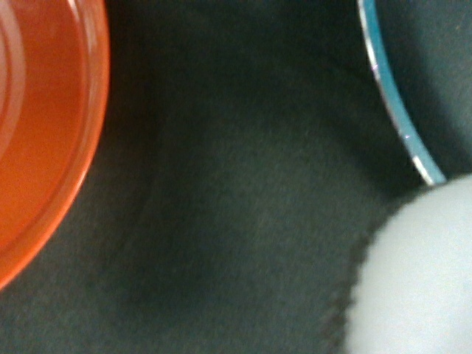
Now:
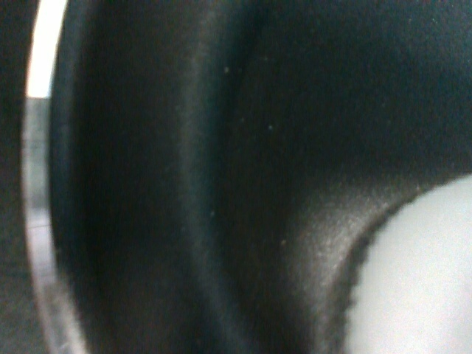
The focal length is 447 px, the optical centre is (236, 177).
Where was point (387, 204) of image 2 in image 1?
out of view
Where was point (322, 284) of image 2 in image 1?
out of view
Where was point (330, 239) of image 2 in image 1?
out of view
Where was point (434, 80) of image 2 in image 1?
out of view
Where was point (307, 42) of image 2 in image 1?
out of view
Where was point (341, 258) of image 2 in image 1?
out of view
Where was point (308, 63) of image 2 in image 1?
out of view
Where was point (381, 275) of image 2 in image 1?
out of view
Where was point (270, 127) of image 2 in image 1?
out of view
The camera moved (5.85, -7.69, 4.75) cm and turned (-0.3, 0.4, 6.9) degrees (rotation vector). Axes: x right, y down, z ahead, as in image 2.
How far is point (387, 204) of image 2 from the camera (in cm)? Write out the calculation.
In image 1: out of view, so can't triangulate
Estimated depth ≈ 11.4 cm
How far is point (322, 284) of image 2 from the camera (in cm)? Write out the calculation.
In image 1: out of view, so can't triangulate
Estimated depth ≈ 11.5 cm
